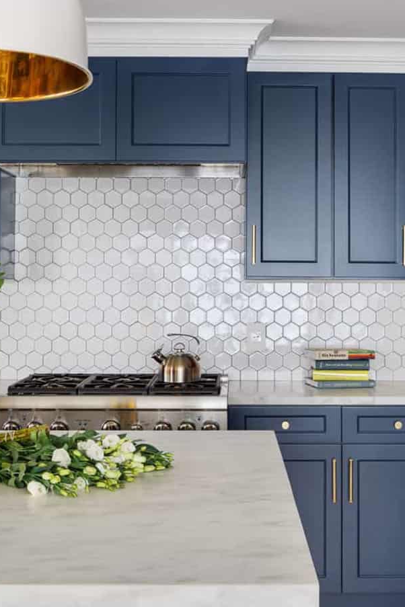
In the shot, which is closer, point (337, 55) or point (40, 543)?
point (40, 543)

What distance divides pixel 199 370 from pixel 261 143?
106cm

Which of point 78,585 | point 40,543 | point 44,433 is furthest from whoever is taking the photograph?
point 44,433

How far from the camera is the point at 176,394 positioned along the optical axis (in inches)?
143

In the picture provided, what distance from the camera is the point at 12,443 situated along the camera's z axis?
6.61ft

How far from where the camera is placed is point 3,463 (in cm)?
186

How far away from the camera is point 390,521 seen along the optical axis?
3.76m

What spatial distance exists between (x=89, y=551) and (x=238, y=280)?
307cm

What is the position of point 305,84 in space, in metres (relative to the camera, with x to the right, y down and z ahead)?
(0.46, -0.98, 4.06)

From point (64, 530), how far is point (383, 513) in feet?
8.44

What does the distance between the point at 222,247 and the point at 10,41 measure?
3.05m

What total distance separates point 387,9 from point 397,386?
5.41ft

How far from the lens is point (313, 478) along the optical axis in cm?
376

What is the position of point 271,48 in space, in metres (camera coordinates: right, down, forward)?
(0.31, -1.14, 4.05)

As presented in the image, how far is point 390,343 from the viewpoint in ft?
14.2

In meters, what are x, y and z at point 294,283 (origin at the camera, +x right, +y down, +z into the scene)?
(0.45, -0.10, 4.34)

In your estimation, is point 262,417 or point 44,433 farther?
point 262,417

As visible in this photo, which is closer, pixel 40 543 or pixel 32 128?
pixel 40 543

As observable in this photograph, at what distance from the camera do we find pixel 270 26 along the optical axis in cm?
383

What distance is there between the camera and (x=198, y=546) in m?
1.35

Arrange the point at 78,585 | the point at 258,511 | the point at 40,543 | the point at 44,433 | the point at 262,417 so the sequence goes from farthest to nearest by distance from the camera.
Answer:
1. the point at 262,417
2. the point at 44,433
3. the point at 258,511
4. the point at 40,543
5. the point at 78,585

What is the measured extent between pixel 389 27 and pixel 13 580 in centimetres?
328

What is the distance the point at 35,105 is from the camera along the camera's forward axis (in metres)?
3.96
